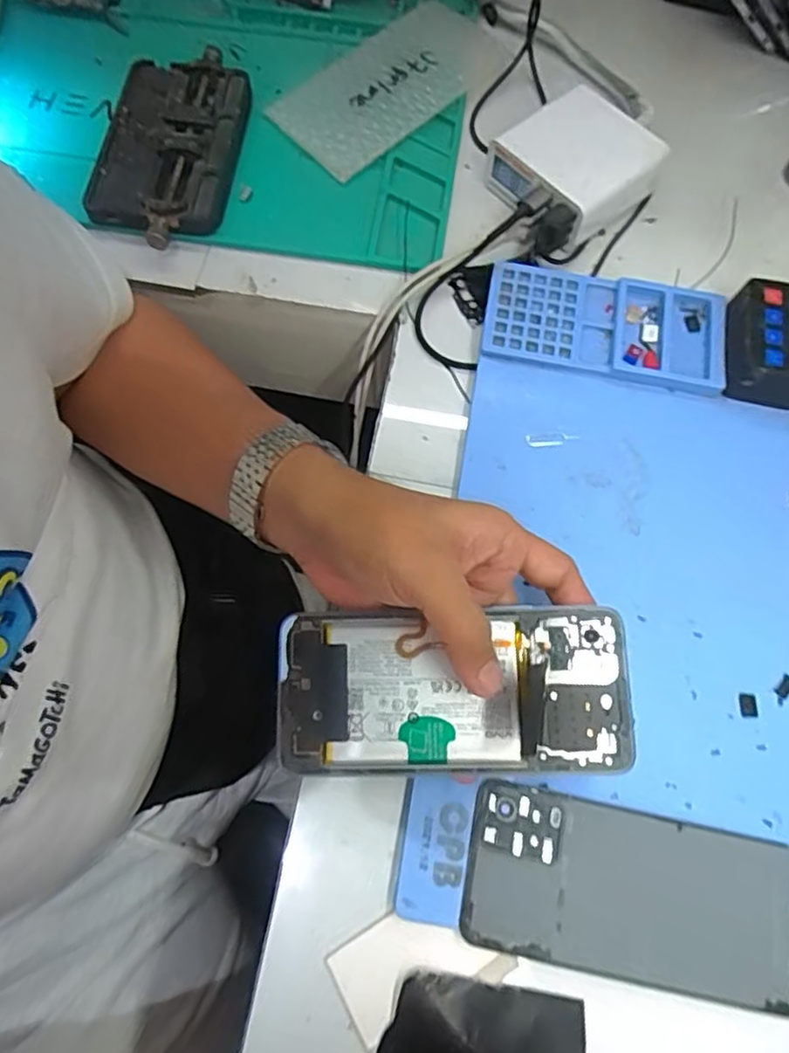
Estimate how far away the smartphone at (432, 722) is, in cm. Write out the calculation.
Opposite edges: (277, 690), (630, 690)
Physical size across the view ≈ 16.6 cm
Apparent size = 630 - 277 = 353 px
Focal length ≈ 640 px
Distance = focal length * physical size / apparent size = 640 * 16.6 / 353 = 30.1 cm
